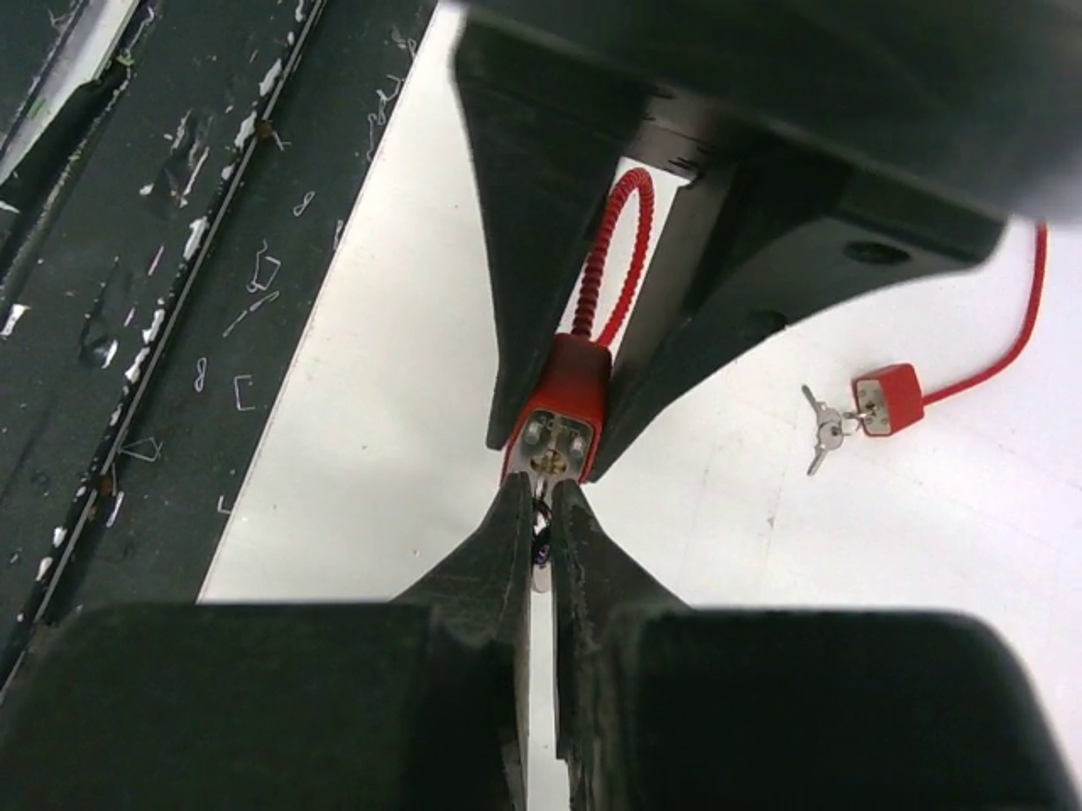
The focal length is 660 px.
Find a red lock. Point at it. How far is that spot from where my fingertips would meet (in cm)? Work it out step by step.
Where the fingertips would meet: pixel (543, 495), depth ≈ 14.9 cm
Red lock: pixel (888, 392), depth ≈ 35.0 cm
Ahead = object depth − fingertip depth = 35.0 − 14.9 = 20.1 cm
Right of the fingertips ≈ 18.2 cm
Down from the fingertips ≈ -2.9 cm
Distance = √(ahead² + right² + down²) = √(20.1² + 18.2² + (-2.9)²) = 27.3 cm
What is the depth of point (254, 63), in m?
0.247
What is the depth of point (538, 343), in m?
0.131
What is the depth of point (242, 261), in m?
0.255
